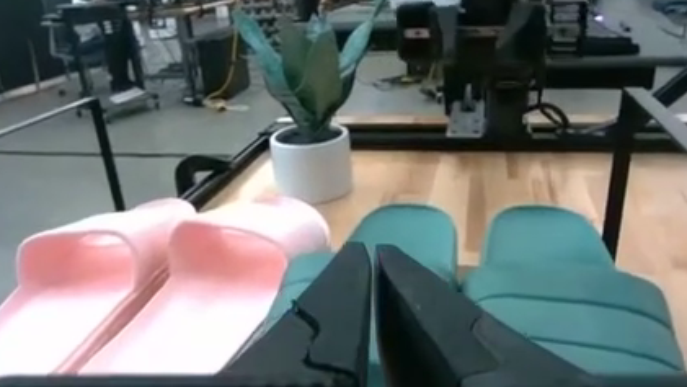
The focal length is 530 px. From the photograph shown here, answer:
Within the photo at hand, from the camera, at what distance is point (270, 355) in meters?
0.063

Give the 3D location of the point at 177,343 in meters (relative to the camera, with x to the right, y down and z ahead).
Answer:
(-0.114, 0.102, 0.359)

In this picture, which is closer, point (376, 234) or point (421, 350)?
point (421, 350)

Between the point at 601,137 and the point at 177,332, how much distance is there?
0.619 meters

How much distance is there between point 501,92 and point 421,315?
714 millimetres

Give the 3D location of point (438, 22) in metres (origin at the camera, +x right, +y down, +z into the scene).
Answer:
(0.104, -0.189, 0.580)

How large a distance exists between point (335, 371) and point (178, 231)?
0.387 m

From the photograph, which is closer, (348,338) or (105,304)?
(348,338)

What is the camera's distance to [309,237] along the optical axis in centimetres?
41.9

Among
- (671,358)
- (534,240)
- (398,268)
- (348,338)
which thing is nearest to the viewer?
(348,338)

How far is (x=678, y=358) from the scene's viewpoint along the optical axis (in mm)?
247

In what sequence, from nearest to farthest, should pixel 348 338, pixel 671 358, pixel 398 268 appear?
pixel 348 338 < pixel 398 268 < pixel 671 358

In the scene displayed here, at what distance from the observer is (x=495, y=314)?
0.911 feet

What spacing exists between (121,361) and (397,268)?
1.046 ft

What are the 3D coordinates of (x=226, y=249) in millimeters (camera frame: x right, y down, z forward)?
(-95, 44, 422)

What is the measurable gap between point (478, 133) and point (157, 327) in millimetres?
542

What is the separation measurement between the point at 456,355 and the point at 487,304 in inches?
9.31

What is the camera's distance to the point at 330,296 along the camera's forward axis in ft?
0.262

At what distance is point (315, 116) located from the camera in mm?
665

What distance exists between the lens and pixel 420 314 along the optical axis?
0.075m

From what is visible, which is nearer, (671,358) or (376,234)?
(671,358)

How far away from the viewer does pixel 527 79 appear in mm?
721

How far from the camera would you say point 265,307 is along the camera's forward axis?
387 millimetres
